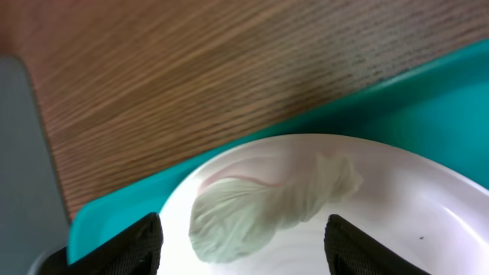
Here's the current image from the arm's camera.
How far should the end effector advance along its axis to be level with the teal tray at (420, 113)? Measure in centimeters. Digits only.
3.1

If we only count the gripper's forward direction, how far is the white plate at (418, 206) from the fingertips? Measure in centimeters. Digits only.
0.9

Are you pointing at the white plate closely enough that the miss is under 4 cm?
no

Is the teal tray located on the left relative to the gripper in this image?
no

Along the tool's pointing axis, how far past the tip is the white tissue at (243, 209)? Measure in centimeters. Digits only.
2.3

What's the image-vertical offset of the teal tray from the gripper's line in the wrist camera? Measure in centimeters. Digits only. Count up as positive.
3.6

